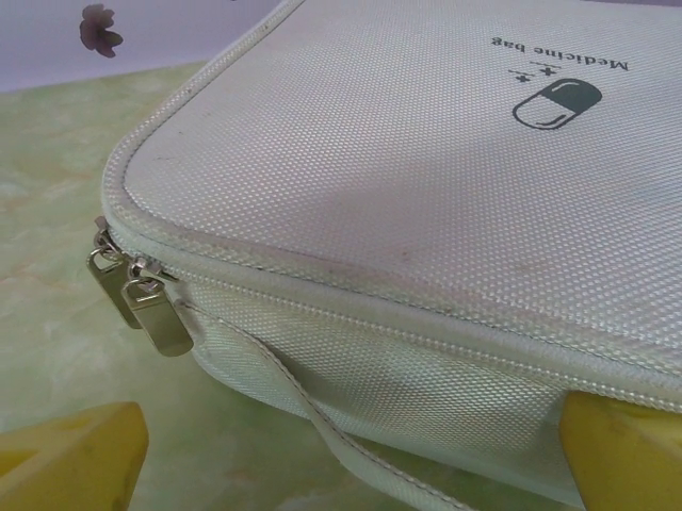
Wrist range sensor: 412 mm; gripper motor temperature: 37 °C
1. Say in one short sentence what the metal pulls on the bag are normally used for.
They are used to open and close the zip.
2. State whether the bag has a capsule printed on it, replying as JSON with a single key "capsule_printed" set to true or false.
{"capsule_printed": true}
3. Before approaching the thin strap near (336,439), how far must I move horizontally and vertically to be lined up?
Left 4 mm, down 28 mm.
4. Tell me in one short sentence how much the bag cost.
I can't tell the bag's price from a photo.
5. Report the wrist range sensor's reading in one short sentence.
The wrist range sensor reads 412 mm.
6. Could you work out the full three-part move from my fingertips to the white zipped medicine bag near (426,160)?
Right 21 mm, up 48 mm, forward 47 mm.
